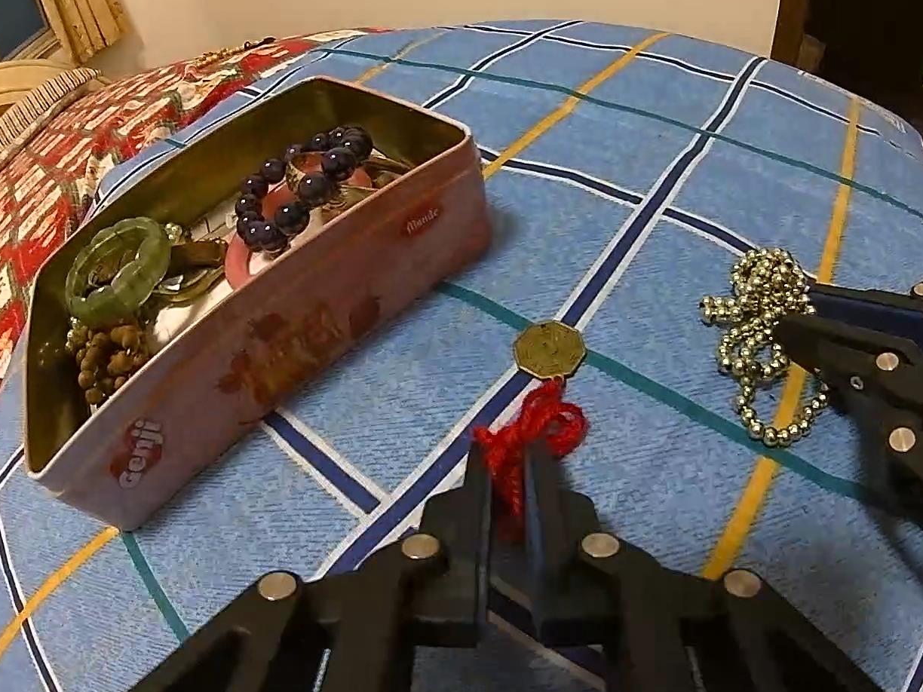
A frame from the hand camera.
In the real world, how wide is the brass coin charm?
Approx. 2 cm
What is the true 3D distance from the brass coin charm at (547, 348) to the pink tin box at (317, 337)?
Approx. 7 cm
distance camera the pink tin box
Approx. 14 cm
